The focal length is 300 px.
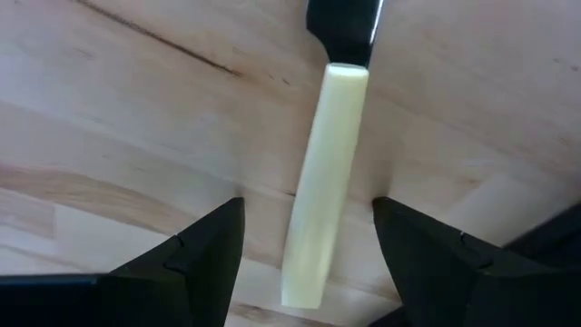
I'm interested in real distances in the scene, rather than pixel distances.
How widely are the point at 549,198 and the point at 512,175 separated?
0.063 ft

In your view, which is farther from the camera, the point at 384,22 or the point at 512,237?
the point at 512,237

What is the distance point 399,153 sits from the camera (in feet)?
0.286

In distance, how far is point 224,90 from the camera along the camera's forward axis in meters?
0.076

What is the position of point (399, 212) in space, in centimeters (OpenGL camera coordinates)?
(3.4, -1.5, -9.1)

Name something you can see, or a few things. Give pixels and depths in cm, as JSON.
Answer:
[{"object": "cream handle", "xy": [322, 183], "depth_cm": 8.8}]

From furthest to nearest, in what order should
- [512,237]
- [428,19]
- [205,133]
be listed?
[512,237], [205,133], [428,19]

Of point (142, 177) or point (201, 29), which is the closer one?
point (201, 29)

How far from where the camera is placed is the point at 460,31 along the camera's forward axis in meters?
0.065

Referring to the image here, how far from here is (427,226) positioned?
80mm

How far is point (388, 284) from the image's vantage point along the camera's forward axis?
0.135m

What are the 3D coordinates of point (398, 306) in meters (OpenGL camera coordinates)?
(0.056, -0.073, -0.149)

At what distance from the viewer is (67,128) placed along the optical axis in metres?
0.086

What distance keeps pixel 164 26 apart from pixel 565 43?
0.296ft

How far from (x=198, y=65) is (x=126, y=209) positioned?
67 millimetres

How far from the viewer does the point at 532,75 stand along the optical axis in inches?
2.78

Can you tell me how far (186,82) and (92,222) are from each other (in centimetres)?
7.8

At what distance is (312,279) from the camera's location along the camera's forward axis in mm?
117
